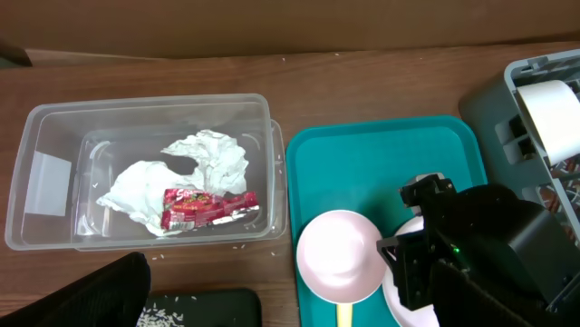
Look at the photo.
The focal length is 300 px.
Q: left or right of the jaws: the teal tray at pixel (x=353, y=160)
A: right
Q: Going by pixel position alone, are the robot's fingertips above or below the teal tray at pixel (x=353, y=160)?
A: below
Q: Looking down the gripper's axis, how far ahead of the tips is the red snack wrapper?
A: 11.0 inches
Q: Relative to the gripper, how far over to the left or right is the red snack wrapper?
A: left by 5.4 inches
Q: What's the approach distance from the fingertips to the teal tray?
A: 13.9 inches
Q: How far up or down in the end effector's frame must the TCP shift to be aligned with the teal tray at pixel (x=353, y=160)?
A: down by 5.1 inches
